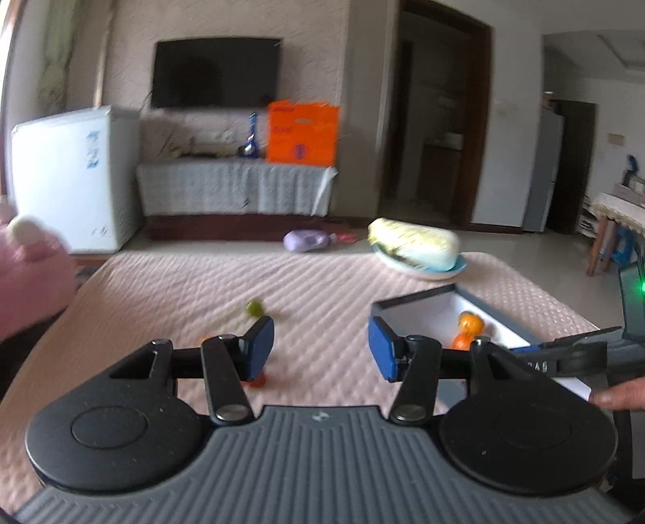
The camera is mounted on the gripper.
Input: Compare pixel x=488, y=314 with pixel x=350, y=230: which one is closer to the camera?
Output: pixel x=488, y=314
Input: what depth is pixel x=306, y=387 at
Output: 29.9 centimeters
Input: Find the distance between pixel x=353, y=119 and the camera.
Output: 207.7 centimeters
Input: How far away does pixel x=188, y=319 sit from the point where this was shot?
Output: 38.0 centimeters
